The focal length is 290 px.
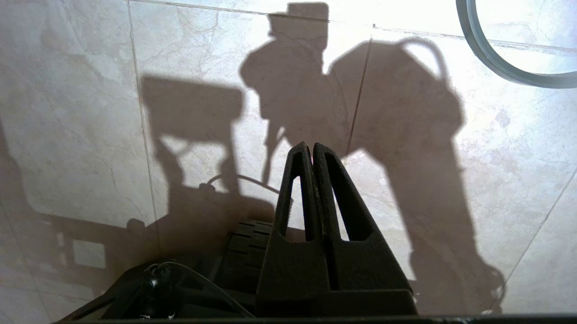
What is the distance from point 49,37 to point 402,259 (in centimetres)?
61.7

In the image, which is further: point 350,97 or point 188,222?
point 188,222

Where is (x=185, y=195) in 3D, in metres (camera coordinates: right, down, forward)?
(-0.170, 0.053, 0.479)

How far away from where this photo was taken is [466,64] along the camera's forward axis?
33.7cm

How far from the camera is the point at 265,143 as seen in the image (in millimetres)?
418

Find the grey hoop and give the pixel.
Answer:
[500, 67]

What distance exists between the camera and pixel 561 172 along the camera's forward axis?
1.235 ft

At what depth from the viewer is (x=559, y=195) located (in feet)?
1.280

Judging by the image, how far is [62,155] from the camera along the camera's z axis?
47.8 centimetres

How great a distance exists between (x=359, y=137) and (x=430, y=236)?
0.663ft

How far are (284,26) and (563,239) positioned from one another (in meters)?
0.498

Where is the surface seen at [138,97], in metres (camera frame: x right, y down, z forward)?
(-0.214, -0.094, 0.414)

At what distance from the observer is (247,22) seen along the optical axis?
0.350 metres

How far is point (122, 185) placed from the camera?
48.9 centimetres

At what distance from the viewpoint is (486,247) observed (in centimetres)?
44.3

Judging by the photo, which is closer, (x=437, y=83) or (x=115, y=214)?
(x=437, y=83)

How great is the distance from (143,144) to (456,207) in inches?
18.87
